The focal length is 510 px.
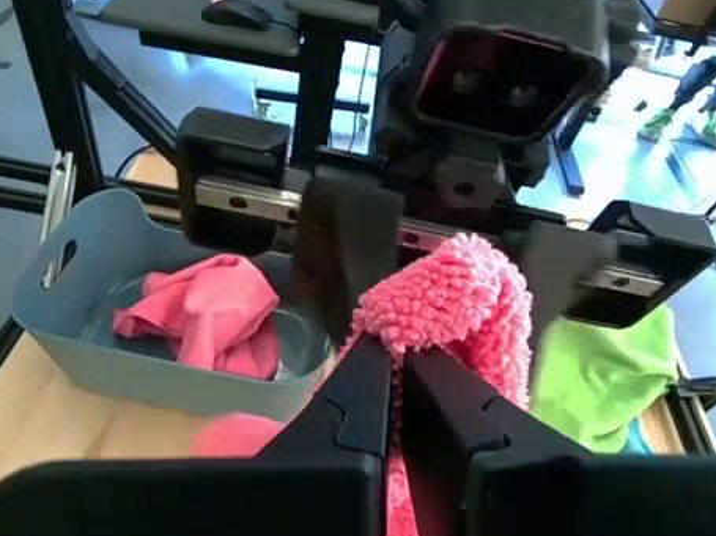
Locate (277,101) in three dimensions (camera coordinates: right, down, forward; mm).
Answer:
(-389, -808, 2461)

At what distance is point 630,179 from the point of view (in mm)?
2648

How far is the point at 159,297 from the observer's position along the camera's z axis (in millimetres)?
489

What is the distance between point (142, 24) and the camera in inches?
35.81

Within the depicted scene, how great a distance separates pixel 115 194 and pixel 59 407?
0.214m

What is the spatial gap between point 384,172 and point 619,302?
0.107m

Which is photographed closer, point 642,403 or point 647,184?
point 642,403

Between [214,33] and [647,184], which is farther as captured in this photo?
[647,184]

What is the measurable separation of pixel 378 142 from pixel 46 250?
39.8 centimetres

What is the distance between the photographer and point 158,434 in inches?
18.90

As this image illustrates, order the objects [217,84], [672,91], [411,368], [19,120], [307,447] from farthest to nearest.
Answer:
1. [672,91]
2. [217,84]
3. [19,120]
4. [411,368]
5. [307,447]

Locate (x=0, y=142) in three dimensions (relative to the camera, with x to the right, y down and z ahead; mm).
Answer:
(-1465, -516, 2051)

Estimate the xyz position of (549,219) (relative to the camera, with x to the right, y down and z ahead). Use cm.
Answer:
(6.6, -1.7, 17.6)

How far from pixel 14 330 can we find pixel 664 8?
2.355 metres

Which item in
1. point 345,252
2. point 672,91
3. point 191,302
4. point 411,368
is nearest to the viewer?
point 411,368

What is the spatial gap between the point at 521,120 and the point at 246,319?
394mm

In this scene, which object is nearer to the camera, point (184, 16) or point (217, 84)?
point (184, 16)

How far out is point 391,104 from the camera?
17.6cm

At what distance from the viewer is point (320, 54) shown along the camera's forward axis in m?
0.956

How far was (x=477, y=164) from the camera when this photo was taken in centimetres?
17.1

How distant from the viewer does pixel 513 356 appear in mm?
109

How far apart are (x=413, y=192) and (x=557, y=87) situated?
5.5 cm

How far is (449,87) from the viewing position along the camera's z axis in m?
0.155
